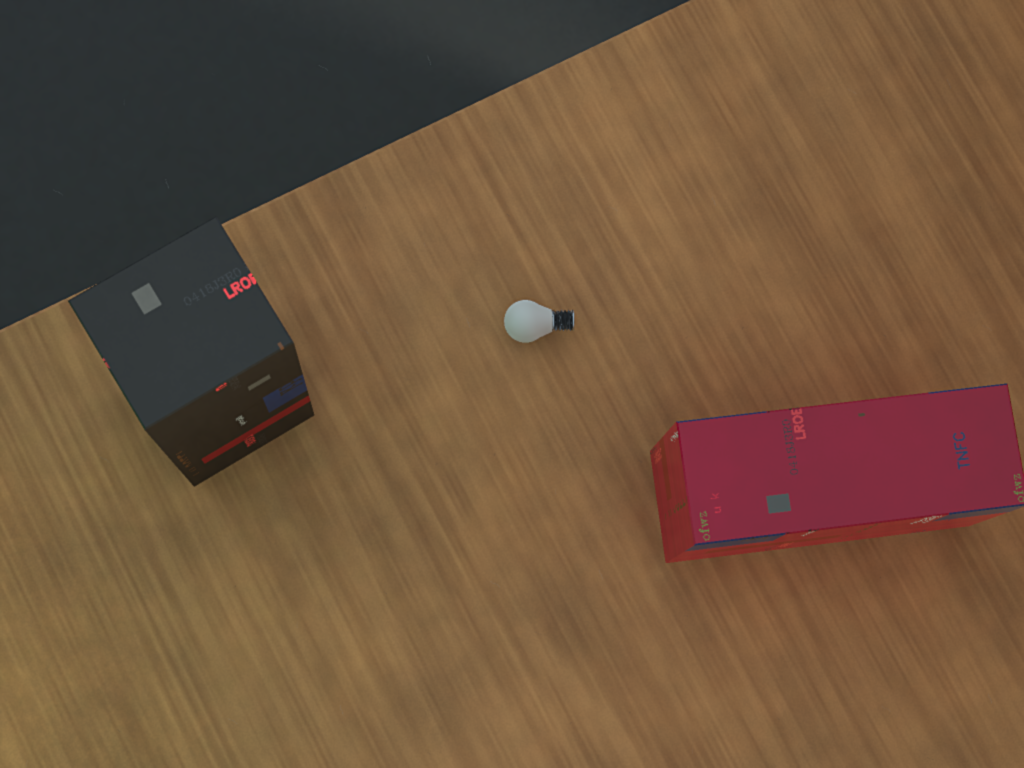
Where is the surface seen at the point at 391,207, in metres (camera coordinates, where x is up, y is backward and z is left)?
(0.096, -0.981, 0.066)

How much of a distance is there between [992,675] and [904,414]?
0.560 ft

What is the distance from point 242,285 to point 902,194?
40.5 cm

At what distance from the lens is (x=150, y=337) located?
0.772m

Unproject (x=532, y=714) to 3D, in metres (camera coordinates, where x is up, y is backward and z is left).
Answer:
(-0.172, -0.935, -0.011)

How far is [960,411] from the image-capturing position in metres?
0.879

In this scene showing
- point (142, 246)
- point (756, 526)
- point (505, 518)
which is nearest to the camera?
point (756, 526)

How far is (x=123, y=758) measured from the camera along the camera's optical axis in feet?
3.014

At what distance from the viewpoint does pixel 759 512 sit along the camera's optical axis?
864 mm

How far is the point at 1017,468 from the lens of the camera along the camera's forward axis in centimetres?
87.6

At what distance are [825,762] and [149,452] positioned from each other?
15.35 inches

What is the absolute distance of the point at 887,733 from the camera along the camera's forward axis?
944mm

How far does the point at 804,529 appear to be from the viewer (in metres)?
0.864

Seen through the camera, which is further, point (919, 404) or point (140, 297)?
point (919, 404)

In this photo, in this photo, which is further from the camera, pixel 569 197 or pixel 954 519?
pixel 569 197

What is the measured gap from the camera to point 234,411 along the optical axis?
2.734 feet

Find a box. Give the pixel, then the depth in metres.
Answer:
(836, 472), 0.870 metres

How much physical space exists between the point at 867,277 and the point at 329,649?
0.355 m
